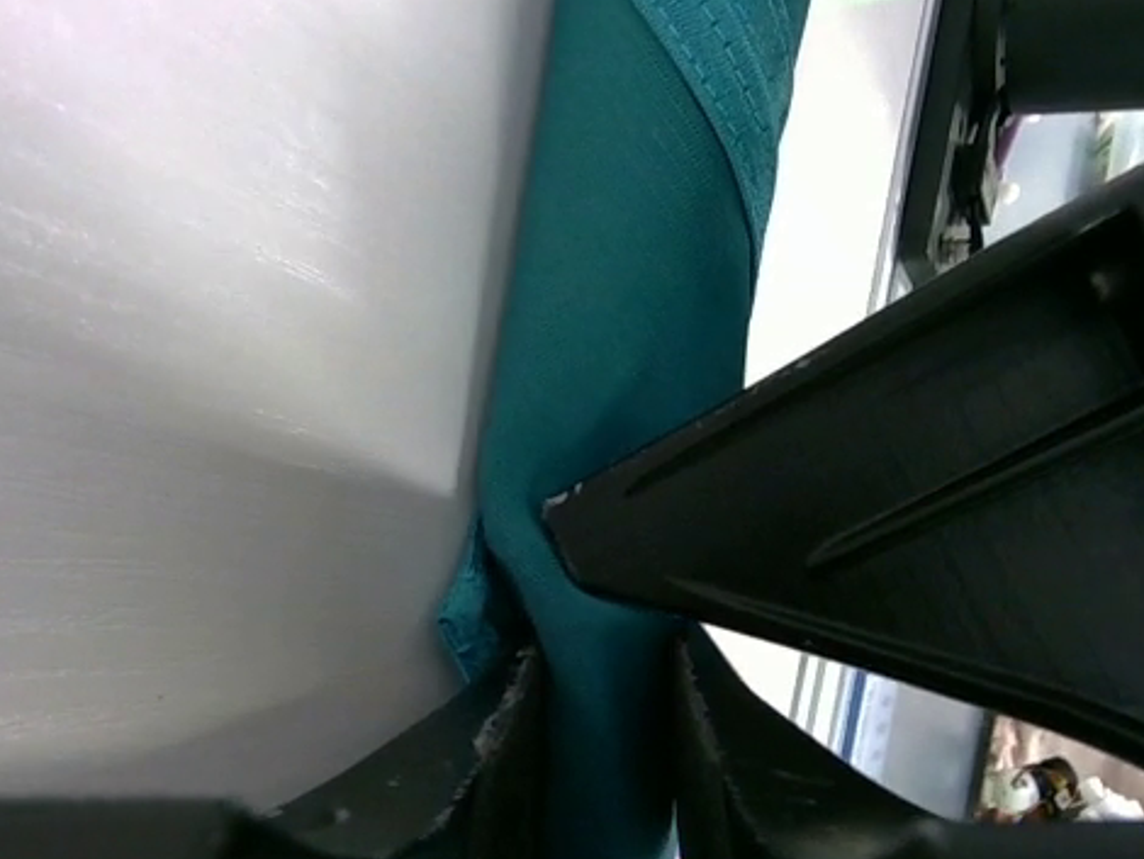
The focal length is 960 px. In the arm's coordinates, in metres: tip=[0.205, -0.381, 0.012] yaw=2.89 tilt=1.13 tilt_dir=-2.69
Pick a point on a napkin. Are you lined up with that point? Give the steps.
Napkin: pixel (646, 288)
Where the gripper would land if lowered straight down: (596, 629)
Offset right in the picture ≈ 0.000 m
Offset up in the picture ≈ 0.053 m
Picture right, in the arm's axes = (cos(yaw), sin(yaw)) = (cos(2.89), sin(2.89)) = (-0.969, 0.249)
Picture up, in the arm's axes = (-sin(yaw), cos(yaw)) = (-0.249, -0.969)
Move = offset right · picture right + offset up · picture up = 0.000 · (-0.969, 0.249) + 0.053 · (-0.249, -0.969) = (-0.013, -0.051) m
Goal = tip + move = (0.205, -0.381) + (-0.013, -0.051) = (0.192, -0.432) m
Length of the move = √((-0.013)² + (-0.051)²) = 0.053 m
Lined up (within 0.02 m)? 0.053 ≥ 0.02, so no
